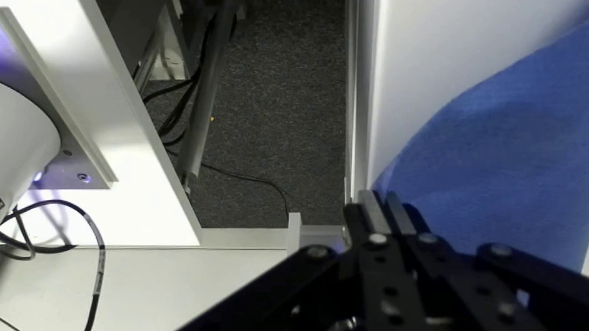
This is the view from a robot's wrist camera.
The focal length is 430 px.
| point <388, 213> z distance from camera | 0.15 m. |
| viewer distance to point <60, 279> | 1.90 m. |
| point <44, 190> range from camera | 0.59 m. |
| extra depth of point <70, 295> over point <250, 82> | 0.43 m. |
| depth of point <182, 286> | 2.02 m. |
